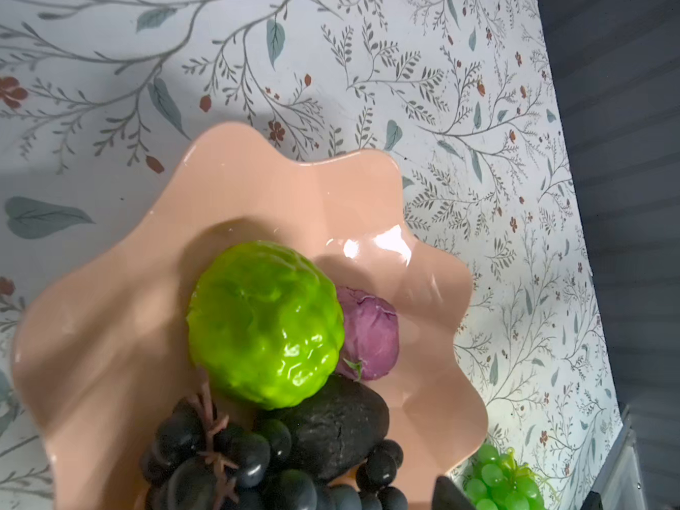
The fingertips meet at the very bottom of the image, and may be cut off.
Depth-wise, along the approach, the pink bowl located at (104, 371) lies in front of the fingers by 4.8 cm.
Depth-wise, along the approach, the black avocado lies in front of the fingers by 7.4 cm.
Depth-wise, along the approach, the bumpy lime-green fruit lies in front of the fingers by 6.2 cm.
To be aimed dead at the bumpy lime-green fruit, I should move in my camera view up.
